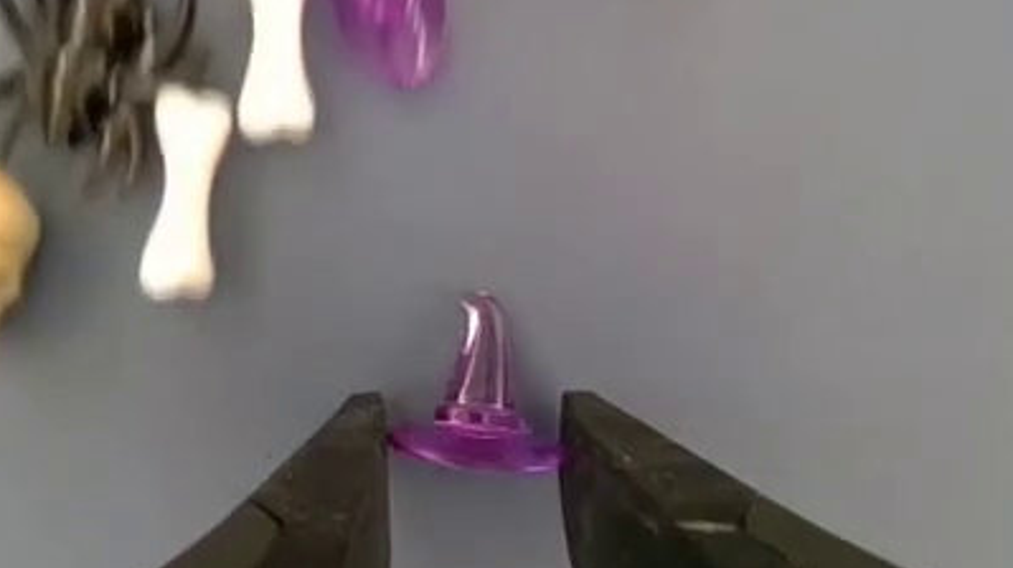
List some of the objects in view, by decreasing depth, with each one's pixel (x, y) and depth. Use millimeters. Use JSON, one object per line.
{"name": "purple plastic piece", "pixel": [478, 424], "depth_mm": 105}
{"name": "white bone", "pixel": [191, 128], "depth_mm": 100}

